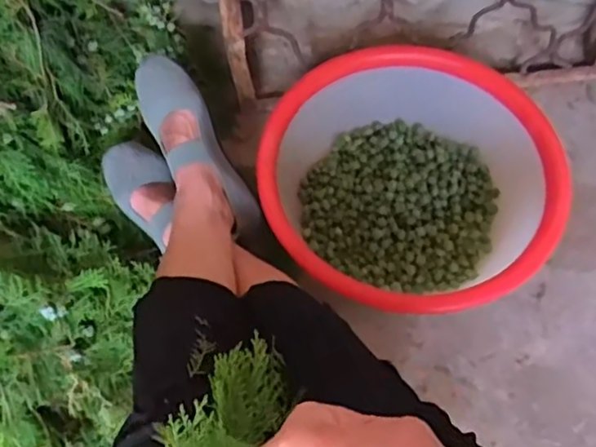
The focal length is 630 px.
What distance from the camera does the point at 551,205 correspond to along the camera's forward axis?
2.412 feet

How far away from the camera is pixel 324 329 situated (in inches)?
23.88

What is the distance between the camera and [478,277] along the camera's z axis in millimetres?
776

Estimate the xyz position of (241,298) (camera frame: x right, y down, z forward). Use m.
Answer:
(-0.057, 0.074, 0.631)

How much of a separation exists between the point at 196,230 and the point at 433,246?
1.039 feet

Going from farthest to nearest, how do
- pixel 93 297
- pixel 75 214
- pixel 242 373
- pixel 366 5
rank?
pixel 366 5 → pixel 75 214 → pixel 93 297 → pixel 242 373

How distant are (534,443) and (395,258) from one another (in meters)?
0.266

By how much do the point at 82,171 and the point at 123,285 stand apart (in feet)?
0.530

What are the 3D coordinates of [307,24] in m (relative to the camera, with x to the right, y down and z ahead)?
(0.013, -0.285, 0.904)

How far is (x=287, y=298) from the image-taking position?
24.96 inches

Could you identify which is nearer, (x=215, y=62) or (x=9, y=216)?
(x=9, y=216)

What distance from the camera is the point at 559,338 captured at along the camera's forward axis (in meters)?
0.785

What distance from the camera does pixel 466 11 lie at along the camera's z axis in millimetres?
882

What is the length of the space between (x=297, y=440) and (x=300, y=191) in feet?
2.047

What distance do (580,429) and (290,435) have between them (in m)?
0.612

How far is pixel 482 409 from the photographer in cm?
74.2

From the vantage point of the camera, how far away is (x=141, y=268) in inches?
29.40

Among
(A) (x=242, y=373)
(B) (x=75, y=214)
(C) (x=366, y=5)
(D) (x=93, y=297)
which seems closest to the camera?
(A) (x=242, y=373)

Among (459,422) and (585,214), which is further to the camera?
(585,214)

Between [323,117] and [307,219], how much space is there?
166 mm

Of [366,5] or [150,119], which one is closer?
[150,119]

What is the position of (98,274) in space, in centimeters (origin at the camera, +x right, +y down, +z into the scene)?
(-22.3, 5.7, 70.7)

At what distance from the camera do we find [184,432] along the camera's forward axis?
396 millimetres
